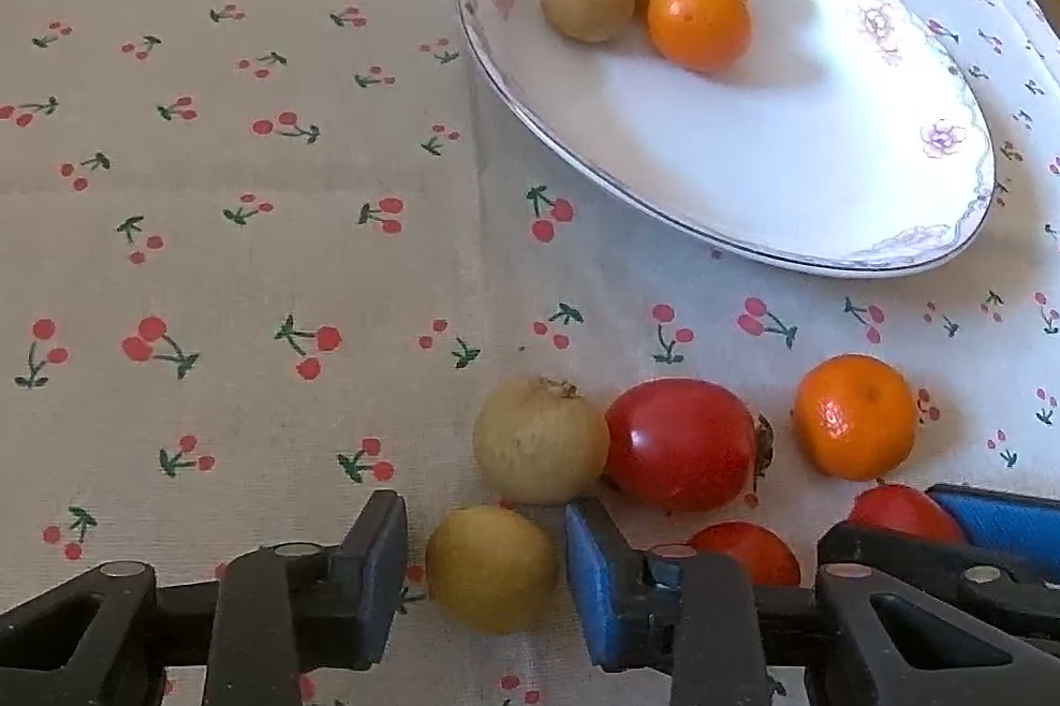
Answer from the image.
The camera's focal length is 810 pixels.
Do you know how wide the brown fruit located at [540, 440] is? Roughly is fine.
Side to side, the width of the brown fruit located at [540, 440] is about 3 cm.
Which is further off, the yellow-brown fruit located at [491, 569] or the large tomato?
Of the yellow-brown fruit located at [491, 569] and the large tomato, the one with the larger depth is the large tomato.
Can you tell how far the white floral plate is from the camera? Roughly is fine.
The z-distance from the camera to the white floral plate is 25 cm.
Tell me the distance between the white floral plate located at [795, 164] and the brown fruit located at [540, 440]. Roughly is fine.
A straight line from the white floral plate to the brown fruit located at [540, 440] would be 14 cm long.
